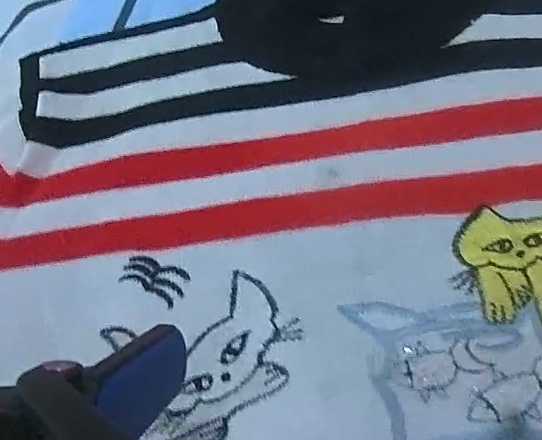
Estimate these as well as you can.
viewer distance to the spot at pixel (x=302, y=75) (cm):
29.3
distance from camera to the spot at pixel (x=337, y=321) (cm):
21.3
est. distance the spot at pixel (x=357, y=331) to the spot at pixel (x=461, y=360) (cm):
3.7
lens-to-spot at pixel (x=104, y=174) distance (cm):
28.0
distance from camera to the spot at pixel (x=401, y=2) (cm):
30.7
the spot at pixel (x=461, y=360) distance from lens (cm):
19.3
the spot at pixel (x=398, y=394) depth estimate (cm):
19.1
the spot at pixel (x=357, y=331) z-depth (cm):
20.9
